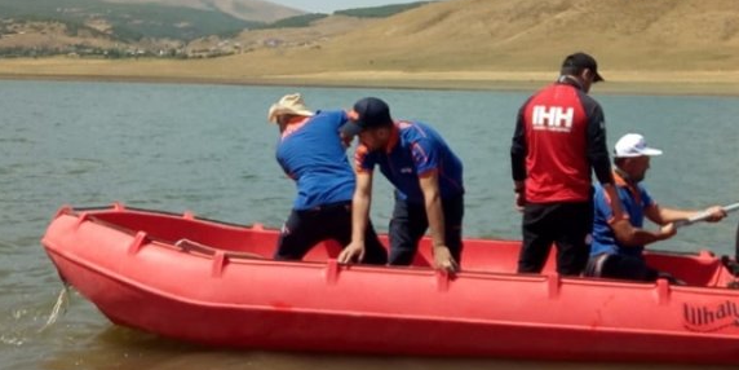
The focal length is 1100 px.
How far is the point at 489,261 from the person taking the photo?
9838mm

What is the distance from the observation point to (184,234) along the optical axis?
10.4 meters

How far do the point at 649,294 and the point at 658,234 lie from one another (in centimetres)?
70

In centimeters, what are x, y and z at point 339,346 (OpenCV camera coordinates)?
(-21, 115, 806)

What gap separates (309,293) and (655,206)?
8.85ft

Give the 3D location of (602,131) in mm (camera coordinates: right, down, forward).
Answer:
(1602, -367, 7498)

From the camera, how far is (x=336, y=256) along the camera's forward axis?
8.89 meters

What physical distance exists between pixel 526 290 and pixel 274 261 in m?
1.87

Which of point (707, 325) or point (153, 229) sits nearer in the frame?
point (707, 325)

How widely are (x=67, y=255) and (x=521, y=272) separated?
3585 mm

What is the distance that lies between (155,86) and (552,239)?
7180 cm

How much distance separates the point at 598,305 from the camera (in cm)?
785

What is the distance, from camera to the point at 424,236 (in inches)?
375

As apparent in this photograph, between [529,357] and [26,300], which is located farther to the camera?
[26,300]

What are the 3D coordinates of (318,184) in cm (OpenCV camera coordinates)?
(-39, -1, 853)

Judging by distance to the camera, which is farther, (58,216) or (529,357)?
(58,216)

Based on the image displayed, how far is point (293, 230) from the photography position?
8621mm

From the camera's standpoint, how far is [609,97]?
61639mm

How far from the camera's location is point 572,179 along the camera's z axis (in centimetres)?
770

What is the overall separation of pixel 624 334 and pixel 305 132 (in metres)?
2.87

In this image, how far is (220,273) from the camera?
27.1 feet
